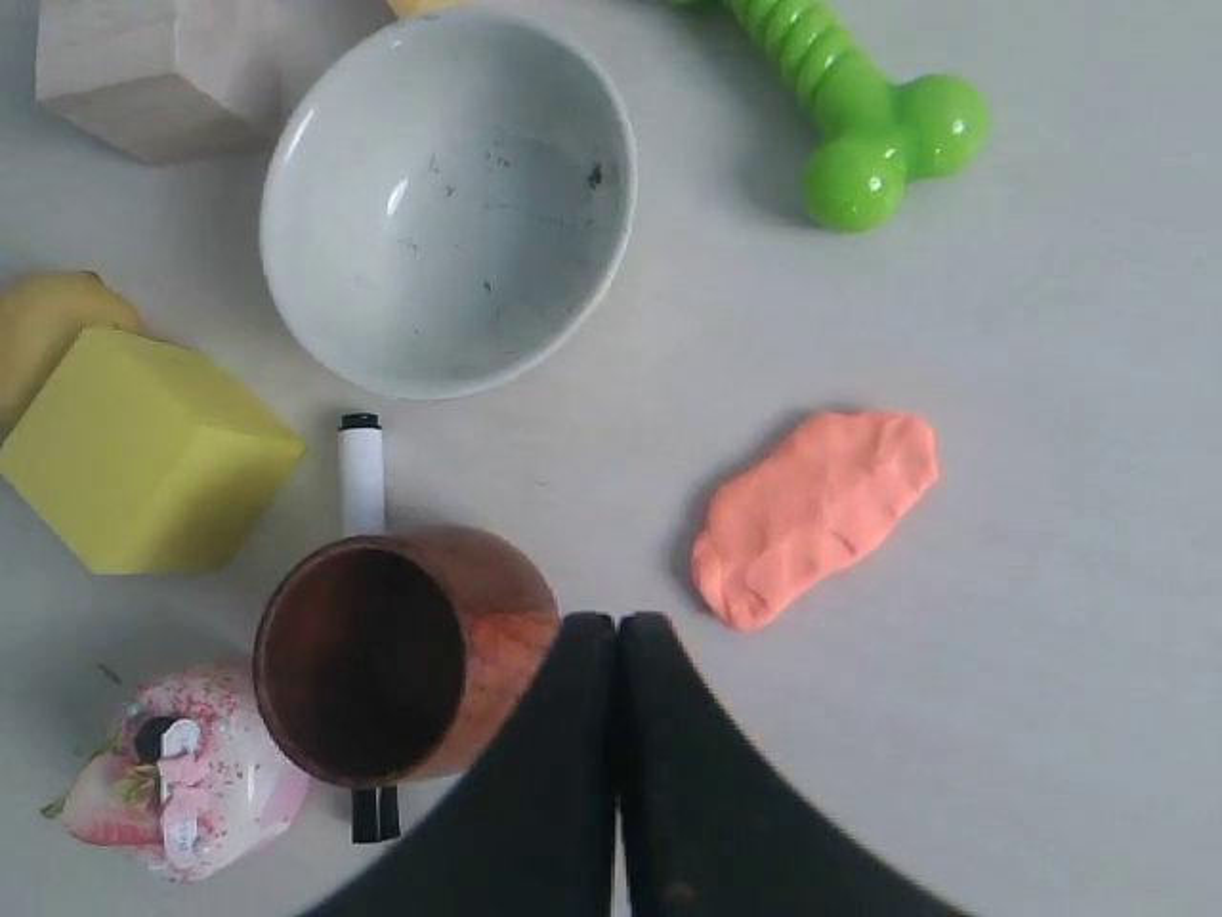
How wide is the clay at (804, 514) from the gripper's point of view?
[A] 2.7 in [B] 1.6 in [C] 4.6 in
[B] 1.6 in
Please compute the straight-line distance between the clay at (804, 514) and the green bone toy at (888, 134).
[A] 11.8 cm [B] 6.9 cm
[A] 11.8 cm
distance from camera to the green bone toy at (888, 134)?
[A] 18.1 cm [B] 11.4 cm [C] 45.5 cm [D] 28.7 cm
[D] 28.7 cm
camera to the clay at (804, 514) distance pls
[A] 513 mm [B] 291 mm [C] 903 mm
[B] 291 mm
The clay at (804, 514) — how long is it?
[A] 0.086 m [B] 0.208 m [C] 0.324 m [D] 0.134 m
[A] 0.086 m
